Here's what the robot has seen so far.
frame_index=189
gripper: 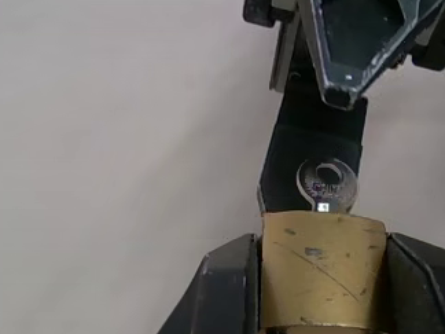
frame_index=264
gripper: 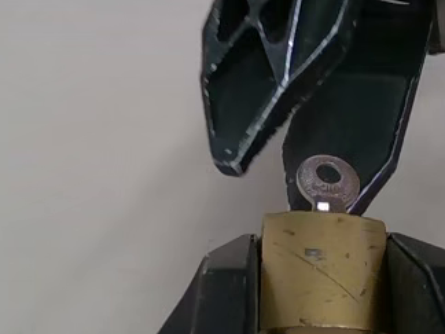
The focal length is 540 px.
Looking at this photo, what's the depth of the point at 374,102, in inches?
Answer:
approximately 4.7 inches
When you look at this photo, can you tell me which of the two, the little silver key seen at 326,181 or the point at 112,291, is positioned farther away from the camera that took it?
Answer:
the point at 112,291
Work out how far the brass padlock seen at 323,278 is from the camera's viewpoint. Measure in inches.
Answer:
approximately 3.3 inches
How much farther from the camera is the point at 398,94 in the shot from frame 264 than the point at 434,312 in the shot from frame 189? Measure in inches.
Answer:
2.0 inches
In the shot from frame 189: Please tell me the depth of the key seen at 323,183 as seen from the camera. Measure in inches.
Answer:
approximately 4.5 inches
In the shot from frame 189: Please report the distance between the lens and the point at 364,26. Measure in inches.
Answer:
approximately 3.4 inches
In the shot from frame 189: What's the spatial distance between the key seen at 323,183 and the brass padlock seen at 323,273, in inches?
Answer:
approximately 1.1 inches
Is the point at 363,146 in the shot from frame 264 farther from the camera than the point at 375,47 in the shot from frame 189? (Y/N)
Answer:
Y
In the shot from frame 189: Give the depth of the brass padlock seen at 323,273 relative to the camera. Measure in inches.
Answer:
approximately 3.6 inches
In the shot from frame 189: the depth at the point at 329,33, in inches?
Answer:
approximately 3.4 inches
